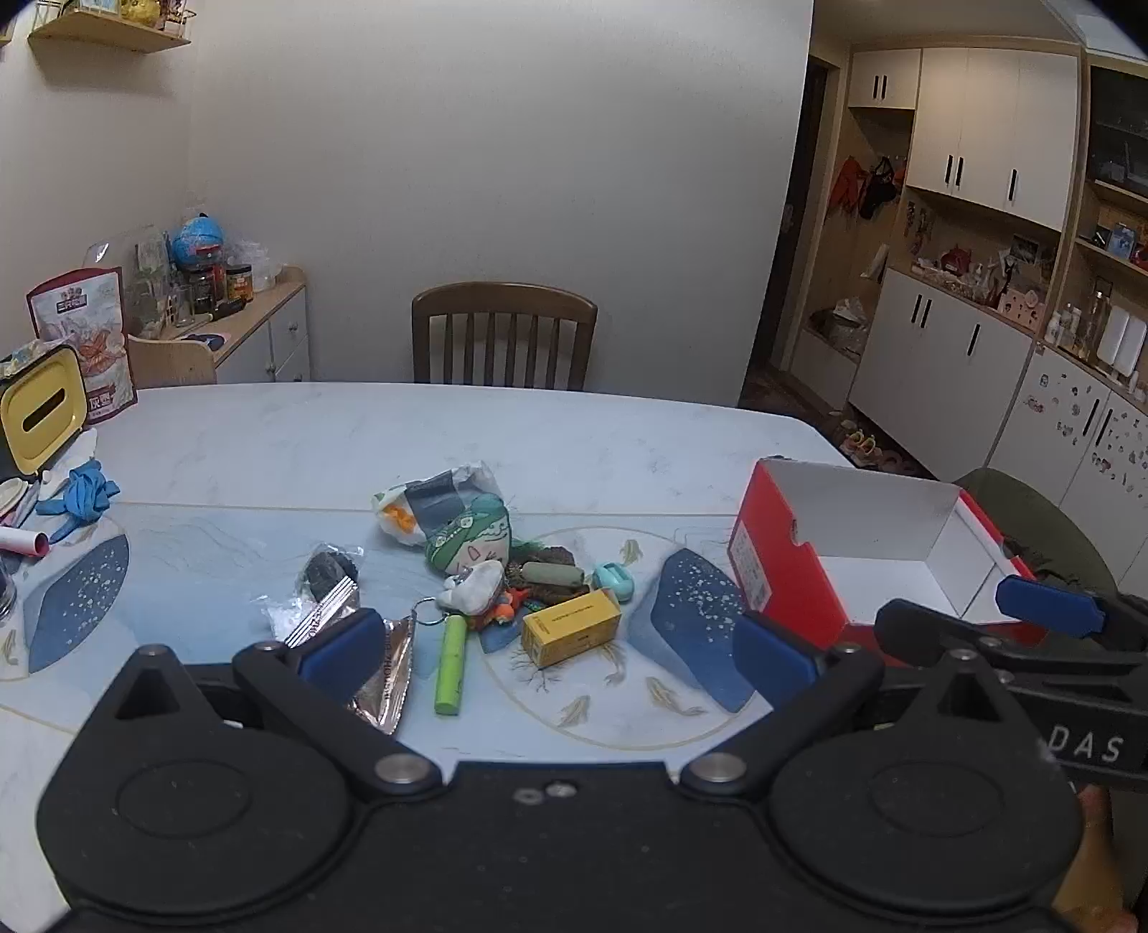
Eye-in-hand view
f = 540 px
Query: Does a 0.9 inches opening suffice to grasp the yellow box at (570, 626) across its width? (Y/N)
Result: N
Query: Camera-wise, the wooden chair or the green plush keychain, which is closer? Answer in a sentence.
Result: The green plush keychain is nearer the lens.
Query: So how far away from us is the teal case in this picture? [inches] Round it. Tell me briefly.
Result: Close to 17 inches.
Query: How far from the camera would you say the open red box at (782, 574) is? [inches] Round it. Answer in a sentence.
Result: The camera is 15 inches from the open red box at (782, 574).
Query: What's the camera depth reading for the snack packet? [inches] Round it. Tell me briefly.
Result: 18 inches or so.
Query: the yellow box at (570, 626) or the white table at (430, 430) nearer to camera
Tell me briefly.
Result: Looks like the yellow box.
